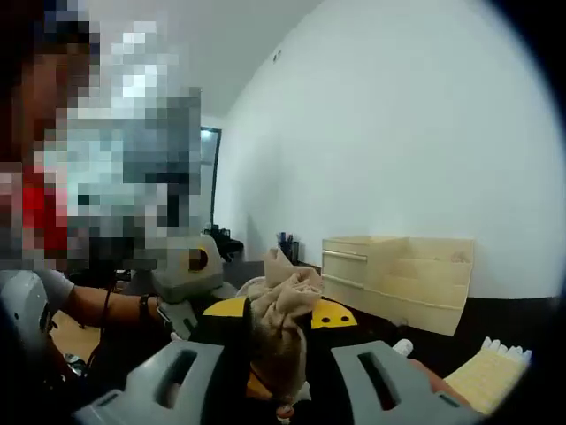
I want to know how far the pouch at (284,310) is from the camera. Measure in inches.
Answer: Approximately 3.3 in.
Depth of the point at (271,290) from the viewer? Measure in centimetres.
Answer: The camera is 9.6 cm from the point at (271,290).
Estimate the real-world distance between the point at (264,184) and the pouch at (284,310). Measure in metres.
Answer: Close to 1.149 m.
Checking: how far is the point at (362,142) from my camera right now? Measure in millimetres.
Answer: It's about 581 mm away.
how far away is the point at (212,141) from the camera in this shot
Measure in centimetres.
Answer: Close to 256.4 cm.
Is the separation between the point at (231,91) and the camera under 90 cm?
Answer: no
